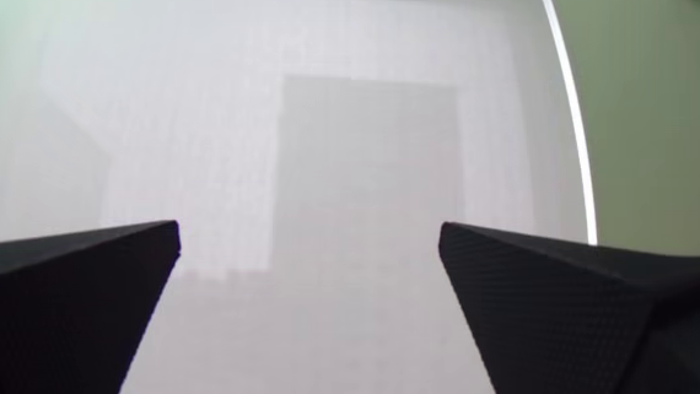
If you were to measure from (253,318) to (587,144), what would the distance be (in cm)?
72.5

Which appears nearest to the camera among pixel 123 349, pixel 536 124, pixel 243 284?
pixel 123 349

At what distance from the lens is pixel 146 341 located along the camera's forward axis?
609 mm

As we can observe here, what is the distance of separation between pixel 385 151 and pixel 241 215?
269 mm

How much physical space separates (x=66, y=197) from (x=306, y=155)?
1.466 ft

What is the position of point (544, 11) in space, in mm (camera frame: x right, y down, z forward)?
(481, -423, 867)

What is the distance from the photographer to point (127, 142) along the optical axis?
0.68 meters

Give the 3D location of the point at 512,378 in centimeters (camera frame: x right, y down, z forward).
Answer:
(3.5, 4.0, 7.9)

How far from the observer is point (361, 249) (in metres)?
0.69

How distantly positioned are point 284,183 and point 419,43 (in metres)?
0.39

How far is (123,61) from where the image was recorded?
707mm

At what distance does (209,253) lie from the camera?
25.90 inches

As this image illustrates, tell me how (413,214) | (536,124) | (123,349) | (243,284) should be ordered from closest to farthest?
(123,349), (243,284), (413,214), (536,124)

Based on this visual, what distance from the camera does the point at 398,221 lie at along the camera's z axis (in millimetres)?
711

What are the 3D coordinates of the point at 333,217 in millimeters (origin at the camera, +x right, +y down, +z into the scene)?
(-27, 35, 699)

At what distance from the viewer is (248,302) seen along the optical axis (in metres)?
0.65

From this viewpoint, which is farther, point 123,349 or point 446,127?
point 446,127

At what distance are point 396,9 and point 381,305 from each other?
22.87 inches

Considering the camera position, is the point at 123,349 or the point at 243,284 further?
the point at 243,284

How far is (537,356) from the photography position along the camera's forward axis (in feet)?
0.23

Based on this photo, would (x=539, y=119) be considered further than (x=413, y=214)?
Yes

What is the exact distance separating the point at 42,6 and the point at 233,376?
89.2cm

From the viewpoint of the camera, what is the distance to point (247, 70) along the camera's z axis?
0.74m
